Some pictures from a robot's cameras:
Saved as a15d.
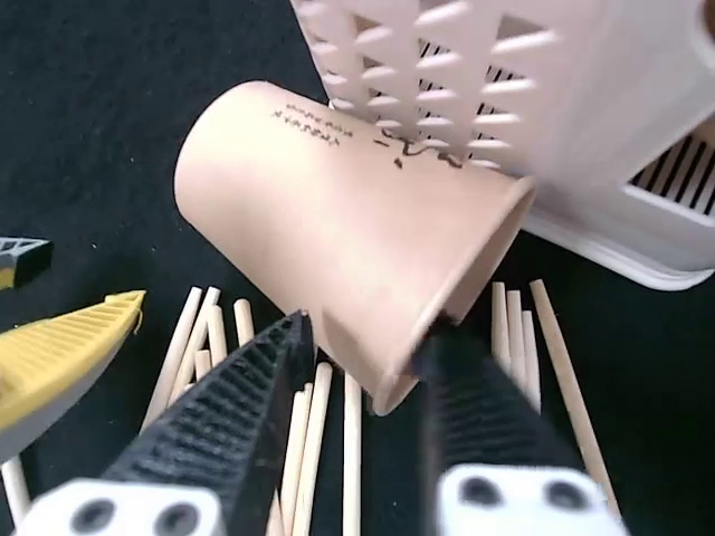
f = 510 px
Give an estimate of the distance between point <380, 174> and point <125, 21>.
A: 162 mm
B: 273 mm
A
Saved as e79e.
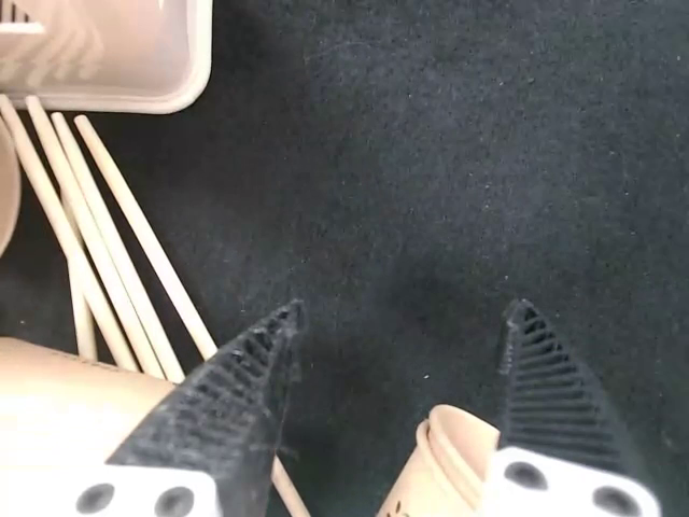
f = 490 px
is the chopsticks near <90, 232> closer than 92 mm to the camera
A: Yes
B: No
B
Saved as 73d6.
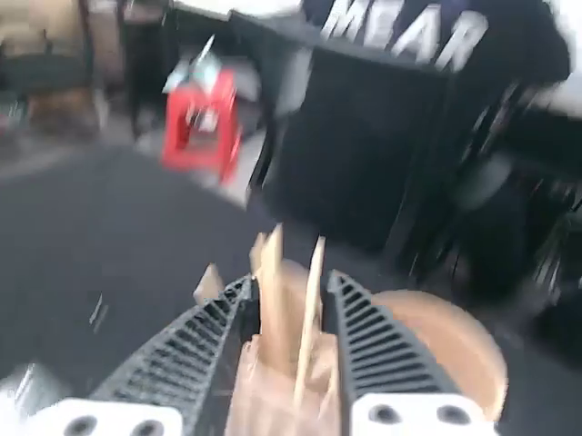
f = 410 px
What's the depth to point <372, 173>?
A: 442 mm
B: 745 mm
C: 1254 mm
B
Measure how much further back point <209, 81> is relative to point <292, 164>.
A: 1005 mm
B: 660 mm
B
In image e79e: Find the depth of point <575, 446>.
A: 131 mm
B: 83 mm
B
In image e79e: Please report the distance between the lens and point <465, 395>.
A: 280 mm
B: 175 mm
B
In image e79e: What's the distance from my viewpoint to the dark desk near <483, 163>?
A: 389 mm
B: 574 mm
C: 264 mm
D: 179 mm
D
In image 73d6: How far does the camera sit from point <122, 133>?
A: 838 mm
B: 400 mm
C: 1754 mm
C
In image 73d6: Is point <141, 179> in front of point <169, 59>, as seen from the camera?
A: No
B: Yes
B
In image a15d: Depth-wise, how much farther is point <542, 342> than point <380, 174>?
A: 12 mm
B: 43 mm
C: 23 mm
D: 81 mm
B
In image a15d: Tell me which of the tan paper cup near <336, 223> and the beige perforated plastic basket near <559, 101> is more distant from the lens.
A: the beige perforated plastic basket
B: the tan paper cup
B
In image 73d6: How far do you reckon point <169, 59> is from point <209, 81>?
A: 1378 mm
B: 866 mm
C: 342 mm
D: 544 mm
C
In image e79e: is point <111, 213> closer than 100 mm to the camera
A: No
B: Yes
A
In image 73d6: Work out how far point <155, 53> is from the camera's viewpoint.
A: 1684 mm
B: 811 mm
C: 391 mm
A
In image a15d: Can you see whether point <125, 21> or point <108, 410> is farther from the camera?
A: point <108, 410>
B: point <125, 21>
B
